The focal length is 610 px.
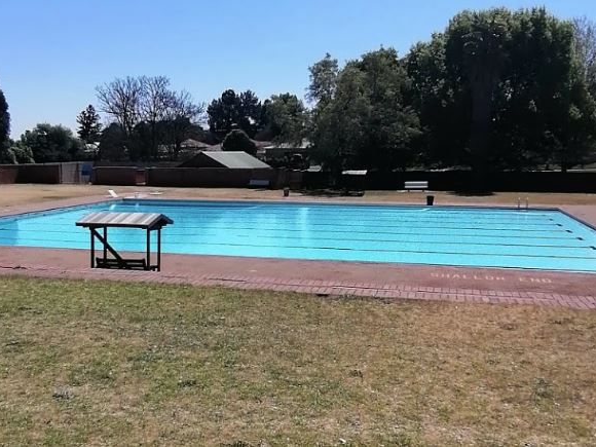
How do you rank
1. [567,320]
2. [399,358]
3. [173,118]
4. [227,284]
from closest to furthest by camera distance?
[399,358]
[567,320]
[227,284]
[173,118]

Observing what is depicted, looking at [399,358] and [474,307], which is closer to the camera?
[399,358]

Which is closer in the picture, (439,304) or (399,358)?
(399,358)

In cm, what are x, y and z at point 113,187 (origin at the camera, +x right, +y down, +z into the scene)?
(-1039, -202, 3383)

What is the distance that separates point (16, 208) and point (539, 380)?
20.0m

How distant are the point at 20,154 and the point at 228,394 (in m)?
52.5

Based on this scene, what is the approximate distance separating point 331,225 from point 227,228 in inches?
131

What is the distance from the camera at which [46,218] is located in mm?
20239

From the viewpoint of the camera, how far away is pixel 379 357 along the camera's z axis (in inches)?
197

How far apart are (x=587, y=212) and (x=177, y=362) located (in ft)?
62.6

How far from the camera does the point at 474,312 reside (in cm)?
651

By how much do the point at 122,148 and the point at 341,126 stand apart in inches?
1395

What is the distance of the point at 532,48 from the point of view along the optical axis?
31.9m

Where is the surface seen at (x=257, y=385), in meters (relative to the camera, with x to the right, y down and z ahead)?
(-0.29, 1.15, 4.29)

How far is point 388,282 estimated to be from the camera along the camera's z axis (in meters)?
8.43

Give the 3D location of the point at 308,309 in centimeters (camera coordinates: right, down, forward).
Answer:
(11, 94, 658)

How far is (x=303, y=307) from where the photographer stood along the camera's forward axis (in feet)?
21.9

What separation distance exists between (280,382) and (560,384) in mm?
2036

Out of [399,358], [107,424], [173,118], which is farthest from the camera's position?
[173,118]

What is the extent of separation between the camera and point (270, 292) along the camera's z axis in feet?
24.6

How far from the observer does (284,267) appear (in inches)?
380

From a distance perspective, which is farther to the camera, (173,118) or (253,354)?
(173,118)

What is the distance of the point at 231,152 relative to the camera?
133ft
